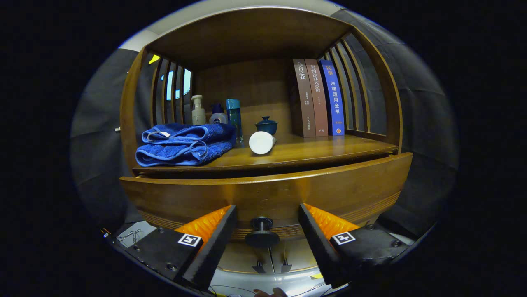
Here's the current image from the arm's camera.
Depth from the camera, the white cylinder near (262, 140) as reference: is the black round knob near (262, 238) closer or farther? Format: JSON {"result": "closer"}
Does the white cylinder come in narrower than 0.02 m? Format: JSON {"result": false}
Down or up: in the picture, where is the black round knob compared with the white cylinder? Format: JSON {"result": "down"}
